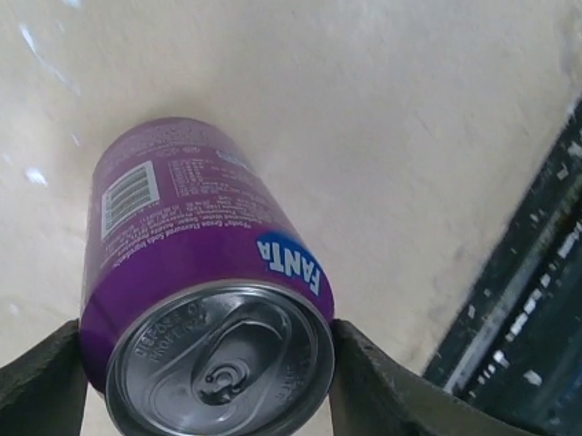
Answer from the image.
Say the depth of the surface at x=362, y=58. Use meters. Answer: 0.235 m
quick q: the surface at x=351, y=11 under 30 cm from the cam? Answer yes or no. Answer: yes
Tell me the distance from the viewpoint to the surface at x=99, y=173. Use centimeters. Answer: 19.0 cm
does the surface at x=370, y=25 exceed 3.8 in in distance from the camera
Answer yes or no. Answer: yes
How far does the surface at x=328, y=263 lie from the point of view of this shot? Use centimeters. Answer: 26.8 cm
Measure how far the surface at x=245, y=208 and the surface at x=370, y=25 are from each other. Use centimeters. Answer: 13.1 cm
